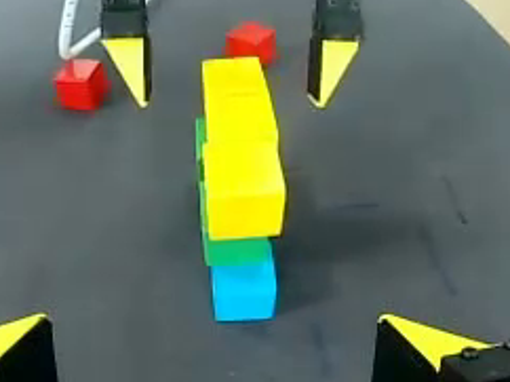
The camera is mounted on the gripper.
Input: How wide should I open the fingers to get around the yellow cube located at 243,172?
Output: Approximately 1.2 in.
Input: Which has the larger distance to the camera, the yellow cube located at 243,172 or the red cube located at 83,81?
Output: The red cube, by depth.
